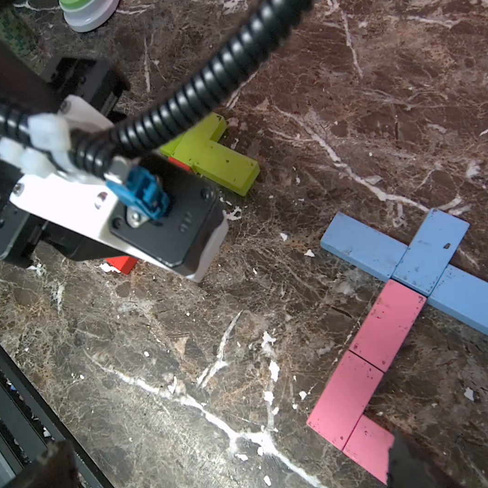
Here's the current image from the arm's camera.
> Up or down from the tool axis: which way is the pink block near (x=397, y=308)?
down
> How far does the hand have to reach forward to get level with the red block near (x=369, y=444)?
about 8.3 cm
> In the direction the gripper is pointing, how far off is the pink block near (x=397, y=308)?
about 13.6 cm
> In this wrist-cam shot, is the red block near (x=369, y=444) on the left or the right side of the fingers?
right
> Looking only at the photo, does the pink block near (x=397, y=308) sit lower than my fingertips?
no
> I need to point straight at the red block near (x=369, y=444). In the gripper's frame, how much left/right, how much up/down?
right by 9.7 cm; down by 10.5 cm
